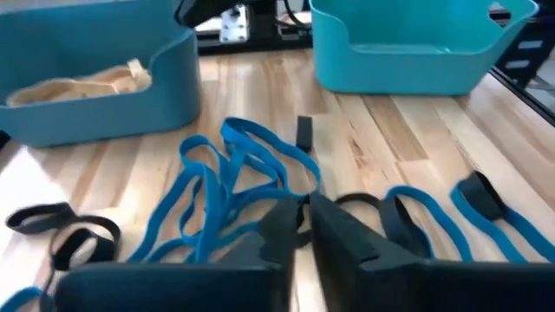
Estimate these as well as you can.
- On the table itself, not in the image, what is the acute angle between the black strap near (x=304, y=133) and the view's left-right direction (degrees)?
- 86 deg
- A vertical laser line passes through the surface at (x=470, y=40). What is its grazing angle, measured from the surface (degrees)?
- 1 deg
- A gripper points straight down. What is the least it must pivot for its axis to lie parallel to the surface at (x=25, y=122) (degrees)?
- 11 deg
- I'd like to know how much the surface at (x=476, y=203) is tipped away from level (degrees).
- 68 deg
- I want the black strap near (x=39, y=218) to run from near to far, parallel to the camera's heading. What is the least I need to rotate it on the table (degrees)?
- 75 deg
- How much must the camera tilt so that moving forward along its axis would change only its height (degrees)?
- 44 deg
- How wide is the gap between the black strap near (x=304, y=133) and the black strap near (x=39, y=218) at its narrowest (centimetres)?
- 24 cm
